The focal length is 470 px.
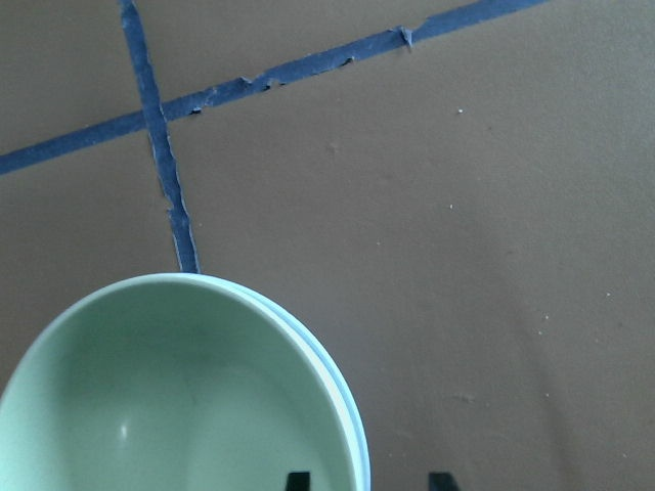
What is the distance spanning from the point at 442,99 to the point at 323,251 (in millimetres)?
89

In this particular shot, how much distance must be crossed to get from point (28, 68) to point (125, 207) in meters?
0.092

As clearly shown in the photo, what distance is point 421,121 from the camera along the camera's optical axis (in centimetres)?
21.8

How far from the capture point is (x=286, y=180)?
0.224 m

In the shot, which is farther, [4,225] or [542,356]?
[4,225]

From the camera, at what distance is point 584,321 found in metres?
0.205

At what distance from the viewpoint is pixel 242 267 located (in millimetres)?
224

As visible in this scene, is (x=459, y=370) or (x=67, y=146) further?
(x=67, y=146)

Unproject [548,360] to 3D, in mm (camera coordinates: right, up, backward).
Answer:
(95, -51, -206)

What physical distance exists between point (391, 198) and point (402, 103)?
45mm

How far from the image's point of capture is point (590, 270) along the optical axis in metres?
0.206

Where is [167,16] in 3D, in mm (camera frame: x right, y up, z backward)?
(-81, 114, -237)

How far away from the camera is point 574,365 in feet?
0.670

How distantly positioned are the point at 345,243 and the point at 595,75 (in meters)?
0.135

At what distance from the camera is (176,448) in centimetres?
20.8

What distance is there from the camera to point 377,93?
0.222 m

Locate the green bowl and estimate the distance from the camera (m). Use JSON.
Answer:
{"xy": [174, 399], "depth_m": 0.207}
